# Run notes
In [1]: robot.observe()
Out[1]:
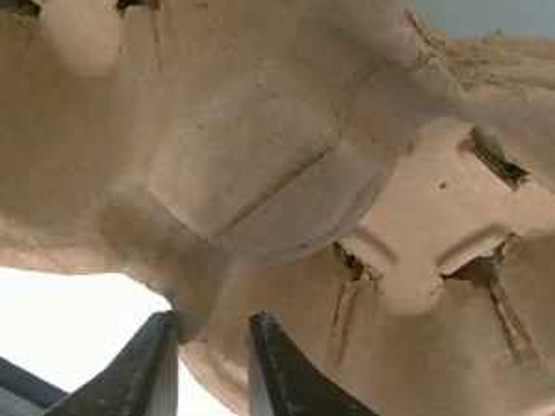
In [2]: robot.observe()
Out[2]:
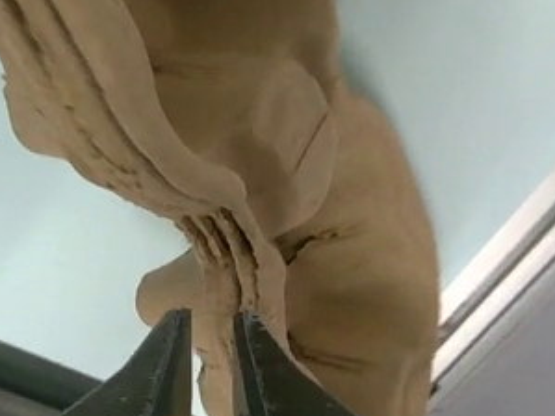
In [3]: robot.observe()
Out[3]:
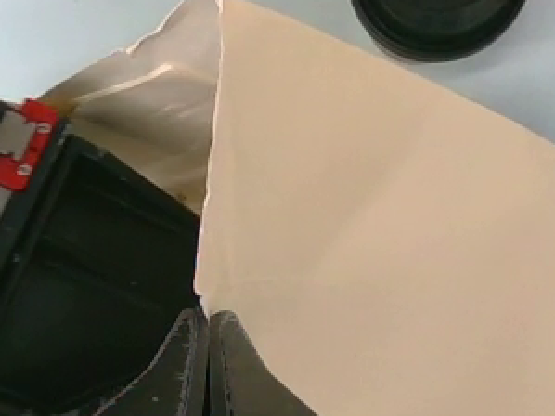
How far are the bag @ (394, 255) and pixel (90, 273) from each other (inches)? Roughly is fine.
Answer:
4 inches
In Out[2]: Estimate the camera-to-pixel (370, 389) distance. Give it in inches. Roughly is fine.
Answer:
9 inches
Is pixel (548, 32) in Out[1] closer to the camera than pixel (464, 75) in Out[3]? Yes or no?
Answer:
yes
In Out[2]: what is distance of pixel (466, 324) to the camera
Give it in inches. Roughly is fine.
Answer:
12 inches
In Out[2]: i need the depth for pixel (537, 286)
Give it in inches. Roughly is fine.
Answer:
13 inches
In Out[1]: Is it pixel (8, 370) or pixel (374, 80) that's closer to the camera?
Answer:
pixel (374, 80)
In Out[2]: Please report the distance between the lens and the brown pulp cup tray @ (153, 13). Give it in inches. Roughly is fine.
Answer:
7 inches
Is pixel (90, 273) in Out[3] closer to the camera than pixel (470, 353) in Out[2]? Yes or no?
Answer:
yes
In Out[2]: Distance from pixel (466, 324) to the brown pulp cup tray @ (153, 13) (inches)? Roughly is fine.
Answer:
8 inches
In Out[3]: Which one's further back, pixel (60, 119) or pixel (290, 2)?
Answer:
pixel (290, 2)
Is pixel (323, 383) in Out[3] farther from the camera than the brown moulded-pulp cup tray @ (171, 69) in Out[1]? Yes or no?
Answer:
yes
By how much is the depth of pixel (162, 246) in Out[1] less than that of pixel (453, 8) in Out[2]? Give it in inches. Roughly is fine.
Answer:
4 inches
